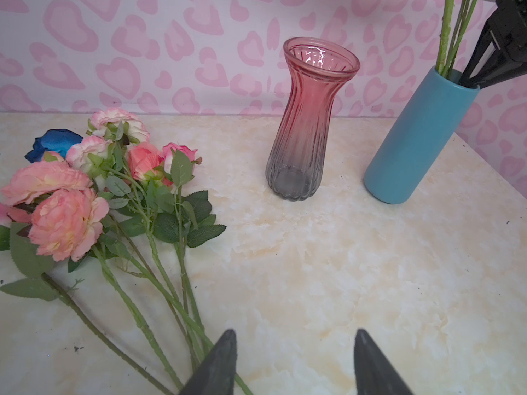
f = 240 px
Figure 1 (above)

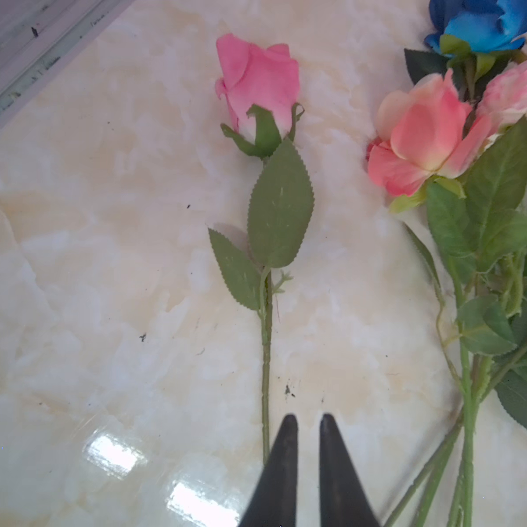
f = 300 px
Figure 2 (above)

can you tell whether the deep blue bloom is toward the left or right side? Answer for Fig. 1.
left
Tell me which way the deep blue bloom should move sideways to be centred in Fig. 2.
left
